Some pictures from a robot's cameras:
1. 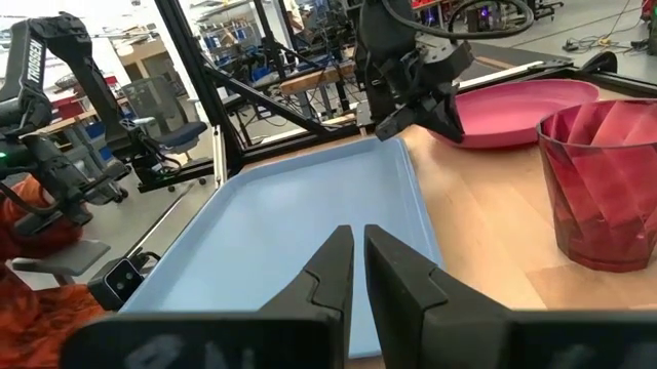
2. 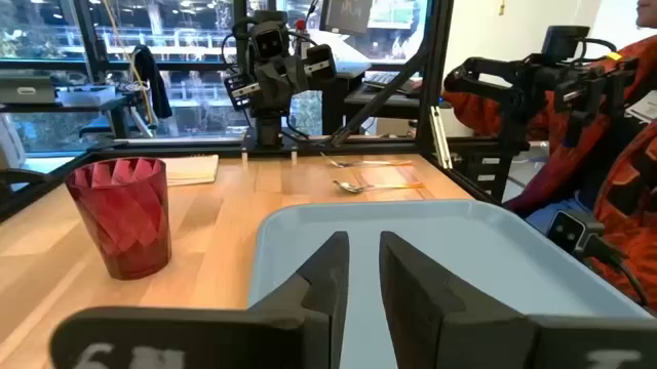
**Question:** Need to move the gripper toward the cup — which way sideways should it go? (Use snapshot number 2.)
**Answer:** left

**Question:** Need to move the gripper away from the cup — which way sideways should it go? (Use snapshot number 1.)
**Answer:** left

